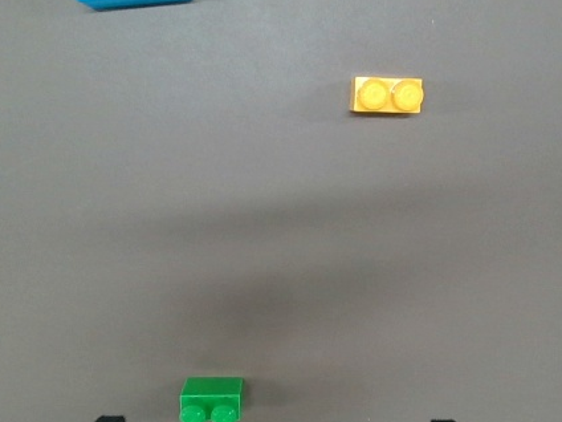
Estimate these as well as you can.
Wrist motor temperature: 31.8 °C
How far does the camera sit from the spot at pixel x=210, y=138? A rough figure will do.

approx. 51 cm

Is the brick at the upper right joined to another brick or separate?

Separate

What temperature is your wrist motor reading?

31.8 °C

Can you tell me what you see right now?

I see a yellow toy brick and a green toy brick lying apart on a plain grey surface, with part of a blue object at the top edge.

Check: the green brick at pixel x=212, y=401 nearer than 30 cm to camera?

no

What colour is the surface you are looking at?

The surface is grey.

